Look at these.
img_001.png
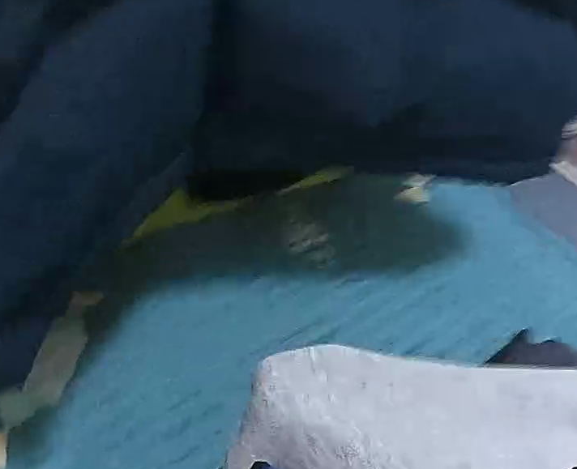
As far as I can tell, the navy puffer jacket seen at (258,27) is 25.4 centimeters from the camera.
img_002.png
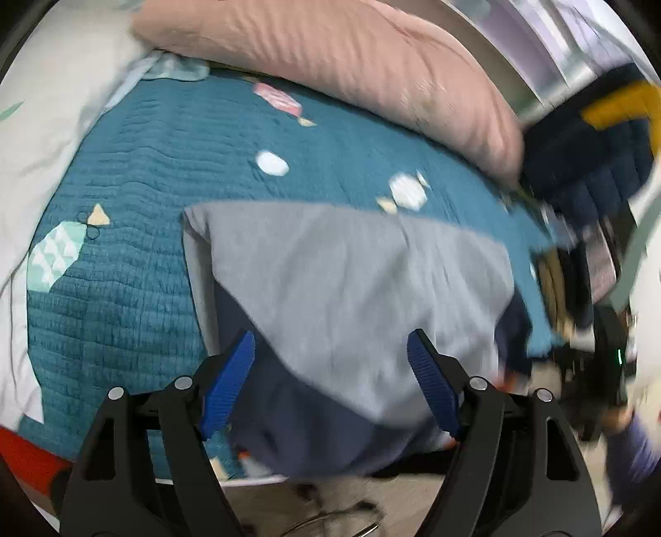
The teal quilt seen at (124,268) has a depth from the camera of 17.8 centimeters.
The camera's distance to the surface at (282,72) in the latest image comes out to 35.3 centimeters.
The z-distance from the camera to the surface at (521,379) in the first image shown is 17.4 centimeters.
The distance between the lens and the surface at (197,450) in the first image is 32.5 centimeters.
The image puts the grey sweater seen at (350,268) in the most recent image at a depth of 24.3 centimeters.
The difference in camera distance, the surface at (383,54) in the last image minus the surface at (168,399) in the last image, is 27.4 centimeters.
